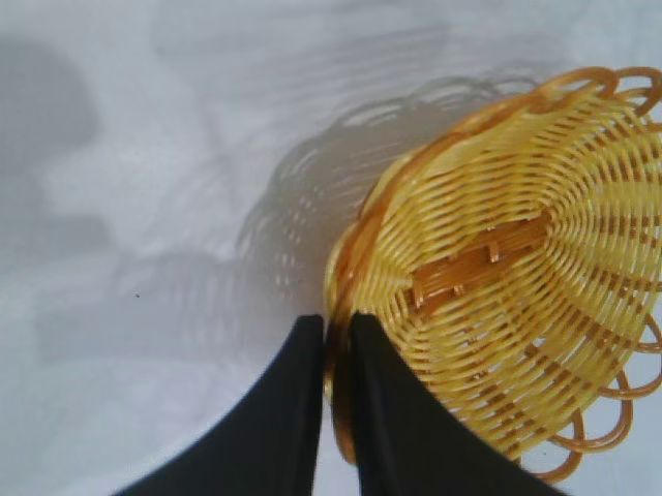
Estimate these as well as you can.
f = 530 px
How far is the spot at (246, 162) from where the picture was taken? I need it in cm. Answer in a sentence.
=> The distance from the camera to the spot at (246, 162) is 18.4 cm.
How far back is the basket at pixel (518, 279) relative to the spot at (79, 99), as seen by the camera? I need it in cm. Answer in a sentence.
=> The difference in camera distance, the basket at pixel (518, 279) minus the spot at (79, 99), is 4.0 cm.
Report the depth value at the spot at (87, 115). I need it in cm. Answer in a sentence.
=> The z-distance from the camera to the spot at (87, 115) is 15.9 cm.
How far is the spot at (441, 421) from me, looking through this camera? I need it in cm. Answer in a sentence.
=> The distance from the camera to the spot at (441, 421) is 8.0 cm.
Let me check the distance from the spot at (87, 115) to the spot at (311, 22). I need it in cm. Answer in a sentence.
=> Between the spot at (87, 115) and the spot at (311, 22), the distance is 8.2 cm.
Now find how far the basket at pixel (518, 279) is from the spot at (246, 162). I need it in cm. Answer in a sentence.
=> The distance separating the spot at (246, 162) and the basket at pixel (518, 279) is roughly 10.8 cm.
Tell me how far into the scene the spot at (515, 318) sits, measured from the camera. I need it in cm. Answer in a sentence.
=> Seen from the camera, the spot at (515, 318) lies at a depth of 19.6 cm.
